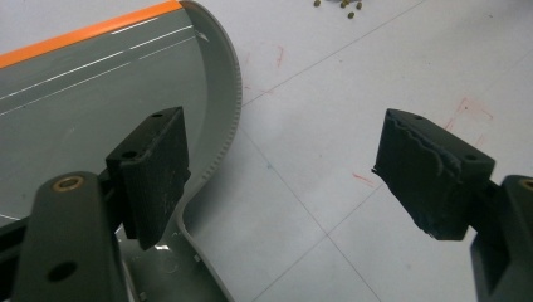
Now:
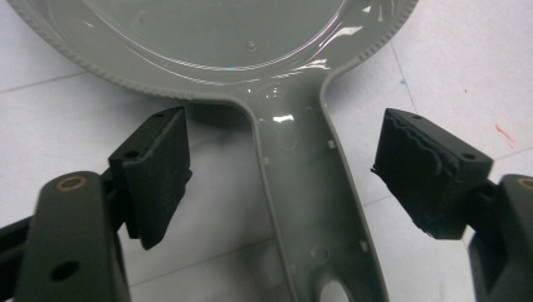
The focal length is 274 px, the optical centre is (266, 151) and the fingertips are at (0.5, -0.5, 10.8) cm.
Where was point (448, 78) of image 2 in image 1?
[303, 151]
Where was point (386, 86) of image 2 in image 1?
[256, 174]
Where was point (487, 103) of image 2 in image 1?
[340, 159]
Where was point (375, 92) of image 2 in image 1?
[249, 183]
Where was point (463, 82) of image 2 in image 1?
[316, 150]
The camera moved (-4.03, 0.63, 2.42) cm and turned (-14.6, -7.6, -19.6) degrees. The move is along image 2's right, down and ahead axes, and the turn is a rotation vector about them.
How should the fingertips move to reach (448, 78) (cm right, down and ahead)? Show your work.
Same point in image 1: (303, 151)
Lens distortion: small
Without the rotation = (303, 151) rotated by (14.6, 7.6, 19.6) degrees = (352, 100)
Parallax in x = 352 - 448 = -96 px
Pixels from centre = 352 - 266 = 86 px
Depth = (focal length × move right - pixels from centre × move ahead) / parallax = (274 × (-4.03) - 86 × 2.42) / (-96) = (-1104.22 - 208.12) / (-96) = -1312.34 / (-96) = 13.7 cm
Right of the camera = (x - centre x) × depth / focal length = (448 - 266) × 13.7 / 274 = 9.1 cm
Down from the camera = (y - centre y) × depth / focal length = (78 - 151) × 13.7 / 274 = -3.6 cm
Offset = (right, down, depth) - fingertips = (9.1, -3.6, 13.7) - (0.5, -0.5, 10.8) = (8.6, -3.1, 2.9) cm
Between the fingers? no
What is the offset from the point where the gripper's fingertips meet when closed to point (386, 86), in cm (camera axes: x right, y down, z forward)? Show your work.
Same point in image 1: (256, 174)
Lens distortion: small
Without the rotation = (256, 174) rotated by (14.6, 7.6, 19.6) degrees = (297, 106)
Parallax in x = 297 - 386 = -89 px
Pixels from centre = 297 - 266 = 31 px
Depth = (focal length × move right - pixels from centre × move ahead) / parallax = (274 × (-4.03) - 31 × 2.42) / (-89) = (-1104.22 - 75.02) / (-89) = -1179.24 / (-89) = 13.2 cm
Right of the camera = (x - centre x) × depth / focal length = (386 - 266) × 13.2 / 274 = 5.8 cm
Down from the camera = (y - centre y) × depth / focal length = (86 - 151) × 13.2 / 274 = -3.1 cm
Offset = (right, down, depth) - fingertips = (5.8, -3.1, 13.2) - (0.5, -0.5, 10.8) = (5.3, -2.6, 2.4) cm
Between the fingers? no
